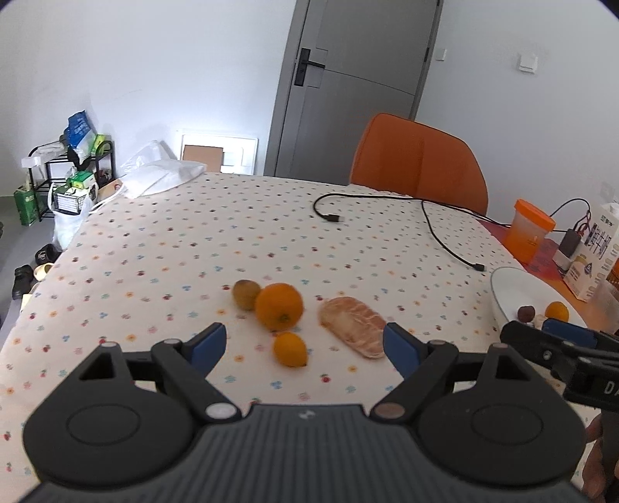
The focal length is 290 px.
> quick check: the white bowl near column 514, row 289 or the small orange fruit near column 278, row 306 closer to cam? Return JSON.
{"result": "small orange fruit"}
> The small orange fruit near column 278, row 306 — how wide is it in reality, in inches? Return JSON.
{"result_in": 1.5}
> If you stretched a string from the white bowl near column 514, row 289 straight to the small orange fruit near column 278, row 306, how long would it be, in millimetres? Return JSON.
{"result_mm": 340}
